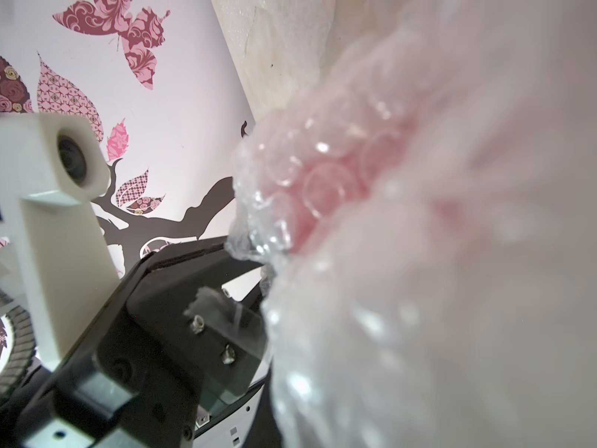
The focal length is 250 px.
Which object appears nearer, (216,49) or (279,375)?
(279,375)

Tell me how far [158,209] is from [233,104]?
0.881 ft

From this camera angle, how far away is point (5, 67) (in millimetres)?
403

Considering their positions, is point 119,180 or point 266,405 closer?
point 266,405

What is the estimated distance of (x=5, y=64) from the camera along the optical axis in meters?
0.402

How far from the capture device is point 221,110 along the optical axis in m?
0.535

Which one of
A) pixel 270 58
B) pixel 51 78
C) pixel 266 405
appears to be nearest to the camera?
pixel 266 405

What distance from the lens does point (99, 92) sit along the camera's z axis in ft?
1.492

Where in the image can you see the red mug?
(330,182)

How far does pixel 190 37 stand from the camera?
0.486 metres

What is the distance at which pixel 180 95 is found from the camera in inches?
19.80

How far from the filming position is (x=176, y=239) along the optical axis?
1.849 ft

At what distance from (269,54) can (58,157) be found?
28.3 cm

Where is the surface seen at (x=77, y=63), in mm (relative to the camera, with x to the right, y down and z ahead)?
(-400, -270, 434)

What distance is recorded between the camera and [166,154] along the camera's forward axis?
518 mm

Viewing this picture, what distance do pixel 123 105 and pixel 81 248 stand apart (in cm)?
49.3

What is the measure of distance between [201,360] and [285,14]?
0.268 metres

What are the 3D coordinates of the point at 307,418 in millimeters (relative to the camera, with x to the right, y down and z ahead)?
(2, 45, 65)
